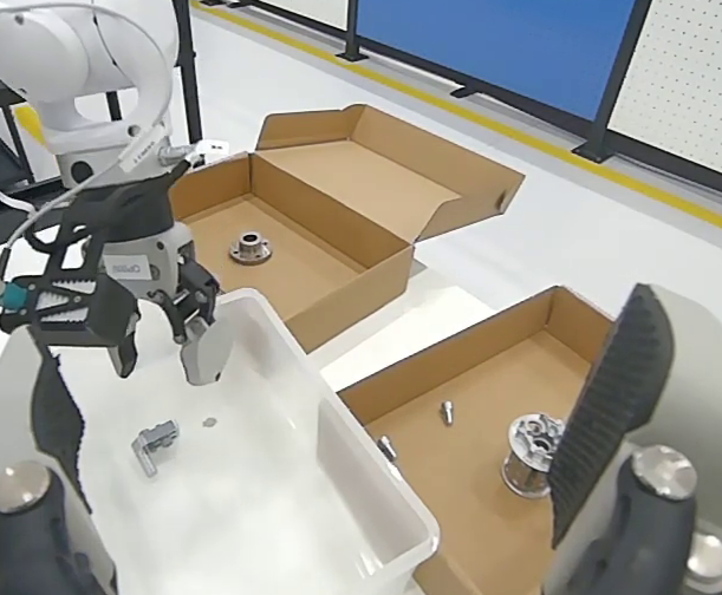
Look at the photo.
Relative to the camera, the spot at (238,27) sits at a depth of 116.2 in.
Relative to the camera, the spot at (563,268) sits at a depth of 62.4 in.
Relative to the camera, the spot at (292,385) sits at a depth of 20.1 in.
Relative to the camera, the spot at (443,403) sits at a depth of 21.8 in.
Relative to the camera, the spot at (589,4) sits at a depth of 75.6 in.
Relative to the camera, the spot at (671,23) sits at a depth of 69.4 in.
